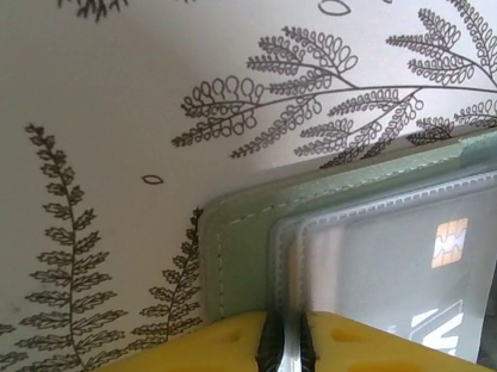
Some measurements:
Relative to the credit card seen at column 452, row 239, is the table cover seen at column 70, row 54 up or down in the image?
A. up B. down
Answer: A. up
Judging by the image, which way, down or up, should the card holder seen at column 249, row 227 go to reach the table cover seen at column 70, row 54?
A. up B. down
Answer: A. up
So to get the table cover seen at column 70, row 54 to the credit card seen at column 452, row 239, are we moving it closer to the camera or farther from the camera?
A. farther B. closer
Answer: A. farther
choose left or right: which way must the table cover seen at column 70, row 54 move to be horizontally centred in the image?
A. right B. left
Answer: A. right
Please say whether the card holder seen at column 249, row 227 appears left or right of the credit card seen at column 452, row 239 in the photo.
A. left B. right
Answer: A. left
